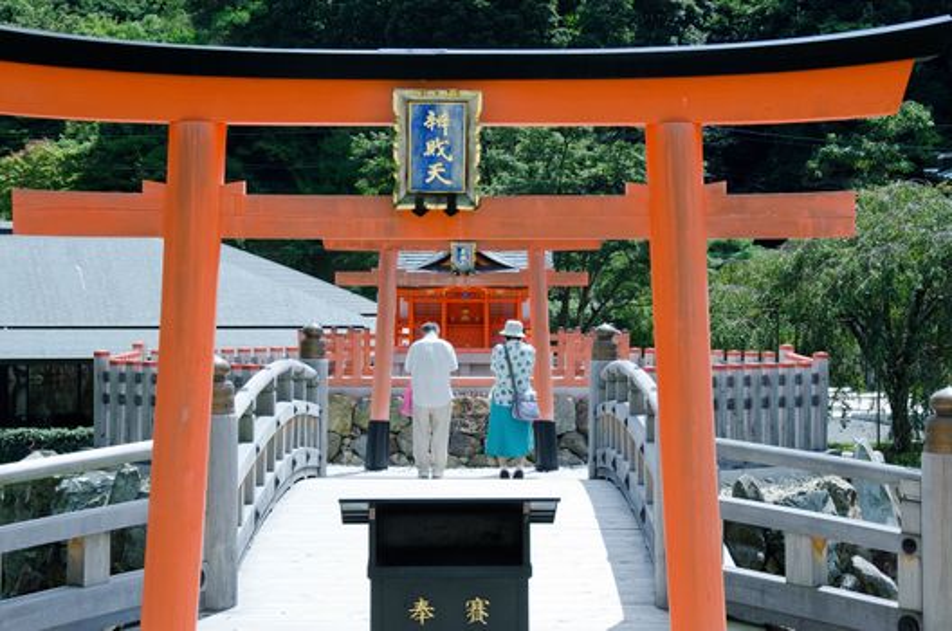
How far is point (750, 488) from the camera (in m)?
11.805
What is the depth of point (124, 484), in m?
12.078
